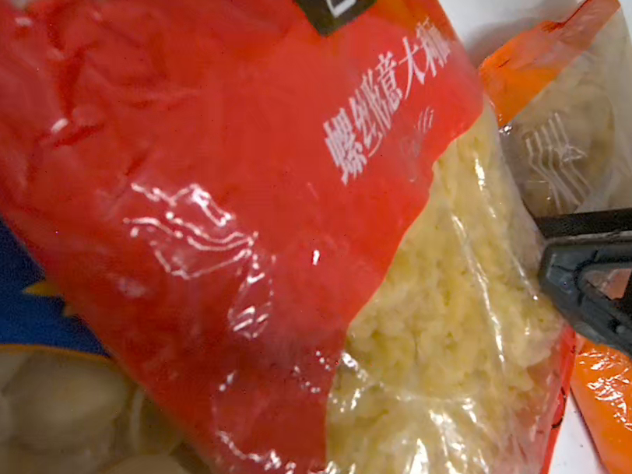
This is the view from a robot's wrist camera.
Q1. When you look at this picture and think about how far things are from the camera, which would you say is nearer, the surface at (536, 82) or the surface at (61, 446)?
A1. the surface at (61, 446)

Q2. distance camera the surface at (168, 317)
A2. 0.096 m

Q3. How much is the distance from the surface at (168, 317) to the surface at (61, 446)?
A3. 0.028 m

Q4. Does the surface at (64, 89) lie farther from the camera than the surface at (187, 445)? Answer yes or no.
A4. no

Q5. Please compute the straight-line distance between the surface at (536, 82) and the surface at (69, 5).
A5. 0.225 m

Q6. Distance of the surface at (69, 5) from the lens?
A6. 0.086 m

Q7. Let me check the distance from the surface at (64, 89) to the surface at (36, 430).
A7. 0.055 m

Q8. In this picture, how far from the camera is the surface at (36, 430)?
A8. 0.093 m

